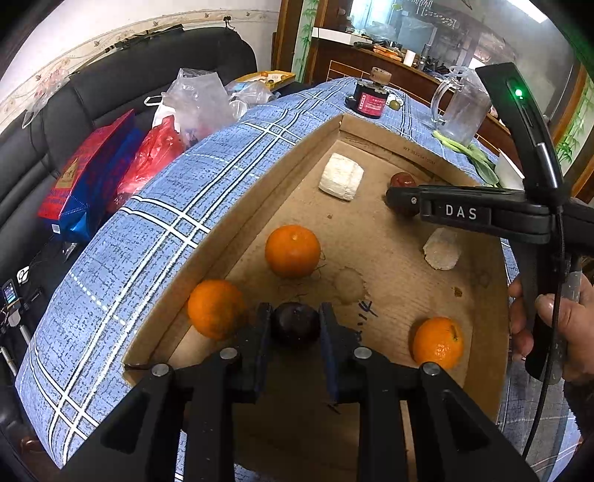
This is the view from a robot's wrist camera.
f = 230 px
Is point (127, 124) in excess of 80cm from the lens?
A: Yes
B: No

B

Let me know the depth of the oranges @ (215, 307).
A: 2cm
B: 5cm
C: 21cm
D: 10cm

D

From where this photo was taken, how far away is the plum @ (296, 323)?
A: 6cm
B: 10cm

B

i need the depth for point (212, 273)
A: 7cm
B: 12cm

B

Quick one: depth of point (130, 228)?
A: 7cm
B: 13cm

B

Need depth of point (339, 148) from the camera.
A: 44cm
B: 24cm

B

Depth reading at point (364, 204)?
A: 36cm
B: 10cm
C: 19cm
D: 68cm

C

